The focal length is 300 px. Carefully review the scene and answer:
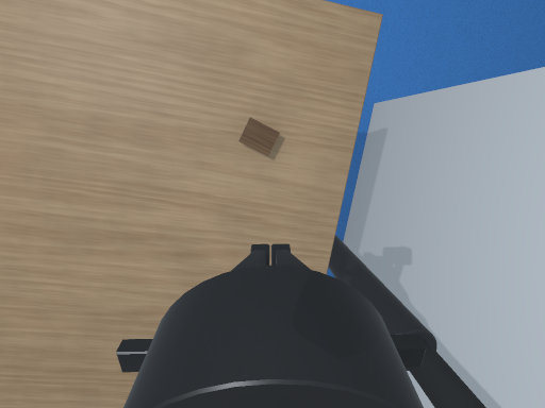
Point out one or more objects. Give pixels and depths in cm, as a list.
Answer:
- block (259, 136): 42.3 cm

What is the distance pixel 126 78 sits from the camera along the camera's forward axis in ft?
1.34

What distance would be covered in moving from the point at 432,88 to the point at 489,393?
3.651 ft

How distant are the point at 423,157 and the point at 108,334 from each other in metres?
0.88

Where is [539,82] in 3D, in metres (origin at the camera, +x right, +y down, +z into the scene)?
(0.499, -0.228, 0.557)

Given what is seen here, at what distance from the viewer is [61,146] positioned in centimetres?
41.8

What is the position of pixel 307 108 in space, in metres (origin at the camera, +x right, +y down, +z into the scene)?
(0.052, -0.143, 0.446)

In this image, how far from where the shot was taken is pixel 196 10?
39.9cm

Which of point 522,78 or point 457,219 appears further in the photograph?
point 457,219

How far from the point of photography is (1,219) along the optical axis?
43.1cm

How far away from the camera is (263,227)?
1.578 feet

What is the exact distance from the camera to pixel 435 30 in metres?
1.19

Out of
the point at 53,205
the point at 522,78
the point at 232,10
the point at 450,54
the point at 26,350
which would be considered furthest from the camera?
the point at 450,54

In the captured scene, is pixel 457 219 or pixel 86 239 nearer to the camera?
pixel 86 239

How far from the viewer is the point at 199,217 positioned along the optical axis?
1.525 feet

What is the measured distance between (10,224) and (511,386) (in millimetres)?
871

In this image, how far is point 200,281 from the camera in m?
0.49

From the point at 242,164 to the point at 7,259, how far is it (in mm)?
379
